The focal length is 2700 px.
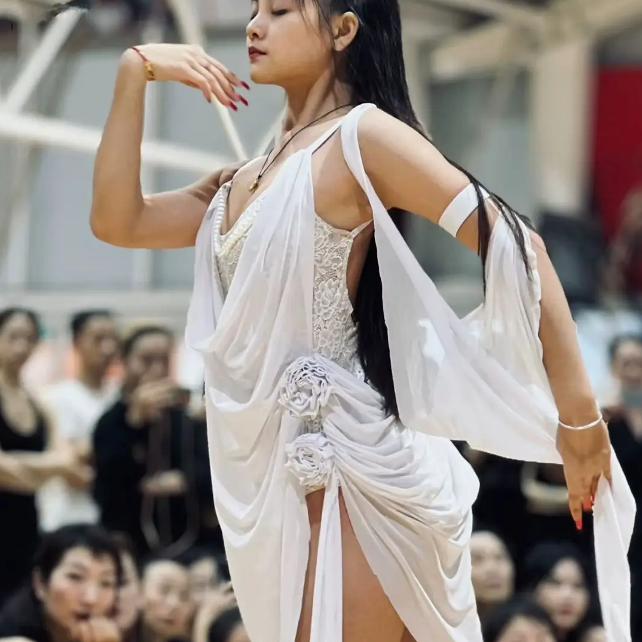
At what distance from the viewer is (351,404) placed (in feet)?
11.8

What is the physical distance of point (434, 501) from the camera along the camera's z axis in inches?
142

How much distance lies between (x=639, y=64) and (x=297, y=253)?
11.9m

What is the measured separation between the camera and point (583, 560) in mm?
7771

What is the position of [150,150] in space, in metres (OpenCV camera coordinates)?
(-0.74, -0.74, 11.72)

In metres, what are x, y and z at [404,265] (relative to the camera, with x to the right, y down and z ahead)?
(0.11, -0.07, 3.57)

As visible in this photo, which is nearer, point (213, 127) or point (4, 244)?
point (4, 244)

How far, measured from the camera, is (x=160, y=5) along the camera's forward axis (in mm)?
14930

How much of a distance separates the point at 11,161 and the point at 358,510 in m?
8.80

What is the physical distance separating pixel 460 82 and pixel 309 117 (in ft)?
40.0

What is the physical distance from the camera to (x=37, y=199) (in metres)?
16.6

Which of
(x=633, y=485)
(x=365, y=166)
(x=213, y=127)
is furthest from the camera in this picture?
(x=213, y=127)

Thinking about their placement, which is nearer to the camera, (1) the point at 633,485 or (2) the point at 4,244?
(1) the point at 633,485

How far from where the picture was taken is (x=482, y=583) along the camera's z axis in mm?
7173

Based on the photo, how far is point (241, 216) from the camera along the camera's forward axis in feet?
12.1

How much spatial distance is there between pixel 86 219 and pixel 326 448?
13108mm

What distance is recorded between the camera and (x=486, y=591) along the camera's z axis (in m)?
7.21

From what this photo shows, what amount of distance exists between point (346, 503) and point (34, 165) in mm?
8911

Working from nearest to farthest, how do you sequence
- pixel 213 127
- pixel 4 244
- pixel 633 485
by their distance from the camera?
1. pixel 633 485
2. pixel 4 244
3. pixel 213 127

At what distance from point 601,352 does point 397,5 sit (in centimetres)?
993

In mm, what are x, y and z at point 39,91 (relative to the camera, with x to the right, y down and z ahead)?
(-1186, -967, 11410)

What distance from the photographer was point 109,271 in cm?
1731

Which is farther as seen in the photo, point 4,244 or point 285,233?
point 4,244
